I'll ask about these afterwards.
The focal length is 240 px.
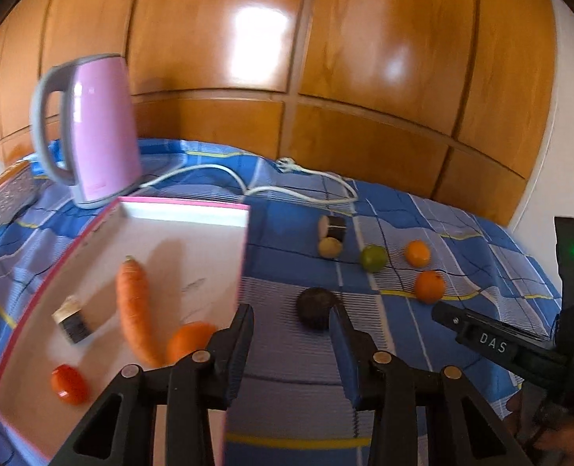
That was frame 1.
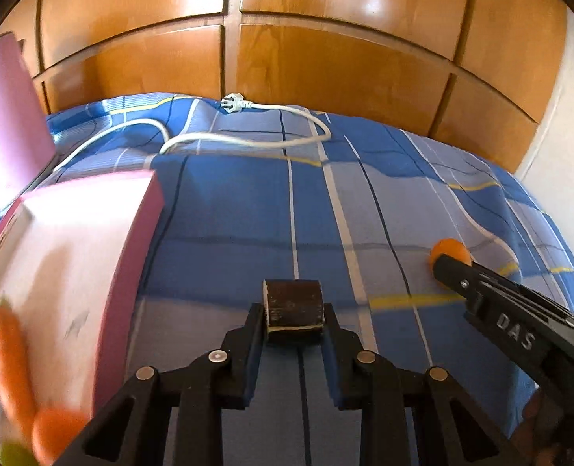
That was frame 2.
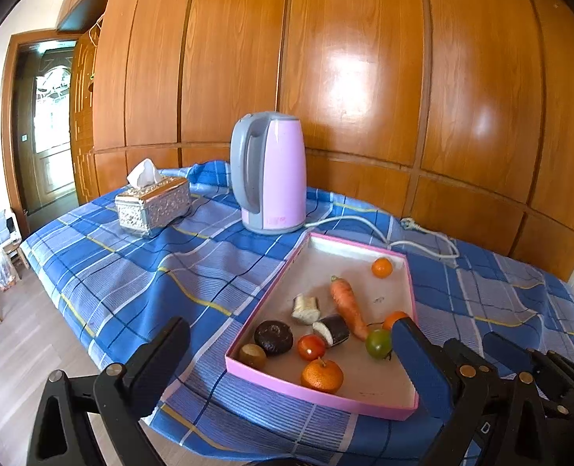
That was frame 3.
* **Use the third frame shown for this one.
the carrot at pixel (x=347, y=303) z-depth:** 11.2 inches
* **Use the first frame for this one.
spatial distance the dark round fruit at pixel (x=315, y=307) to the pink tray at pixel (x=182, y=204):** 7.8 inches
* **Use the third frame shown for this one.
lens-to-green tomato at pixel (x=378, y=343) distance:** 8.8 inches
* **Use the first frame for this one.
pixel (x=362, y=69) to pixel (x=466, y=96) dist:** 10.4 inches
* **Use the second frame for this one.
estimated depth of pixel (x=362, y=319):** 5.2 inches
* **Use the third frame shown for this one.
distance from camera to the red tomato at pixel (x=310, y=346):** 8.8 inches
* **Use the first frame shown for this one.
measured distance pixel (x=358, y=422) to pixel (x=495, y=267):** 15.5 inches
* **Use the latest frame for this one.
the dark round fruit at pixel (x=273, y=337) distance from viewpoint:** 9.1 inches
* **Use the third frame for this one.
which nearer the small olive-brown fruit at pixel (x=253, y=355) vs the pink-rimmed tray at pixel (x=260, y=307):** the small olive-brown fruit
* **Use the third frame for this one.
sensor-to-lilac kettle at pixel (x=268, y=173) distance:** 17.3 inches
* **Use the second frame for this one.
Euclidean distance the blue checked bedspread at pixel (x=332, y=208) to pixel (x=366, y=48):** 11.5 inches
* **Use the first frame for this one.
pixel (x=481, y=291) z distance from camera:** 9.7 inches
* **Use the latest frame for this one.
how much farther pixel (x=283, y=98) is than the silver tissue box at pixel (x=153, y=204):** 5.3 inches
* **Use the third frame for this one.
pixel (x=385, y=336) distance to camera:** 9.0 inches
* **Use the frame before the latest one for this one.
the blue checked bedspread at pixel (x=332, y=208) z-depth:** 7.8 inches
